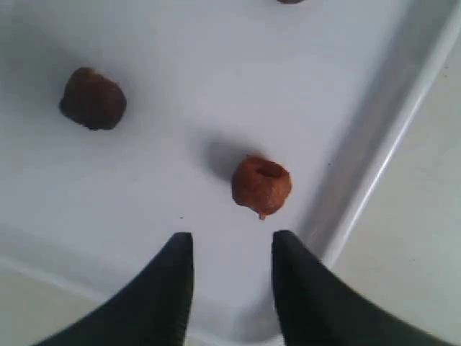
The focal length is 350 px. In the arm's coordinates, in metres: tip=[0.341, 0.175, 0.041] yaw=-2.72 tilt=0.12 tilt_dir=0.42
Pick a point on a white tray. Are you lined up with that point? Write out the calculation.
White tray: pixel (315, 84)
Where the gripper would land: (242, 205)
Gap right in the picture ≈ 0.028 m
Gap up in the picture ≈ 0.051 m
Picture right, in the arm's axes = (cos(yaw), sin(yaw)) = (cos(-2.72), sin(-2.72)) = (-0.912, -0.409)
Picture up, in the arm's axes = (-sin(yaw), cos(yaw)) = (0.409, -0.912)
Move = gap right × picture right + gap up × picture up = 0.028 × (-0.912, -0.409) + 0.051 × (0.409, -0.912) = (-0.005, -0.058) m
Goal = tip + move = (0.341, 0.175) + (-0.005, -0.058) = (0.336, 0.117) m
Distance to move = √((-0.005)² + (-0.058)²) = 0.058 m
Lined up (within 0.02 m)? 0.058 ≥ 0.02, so no
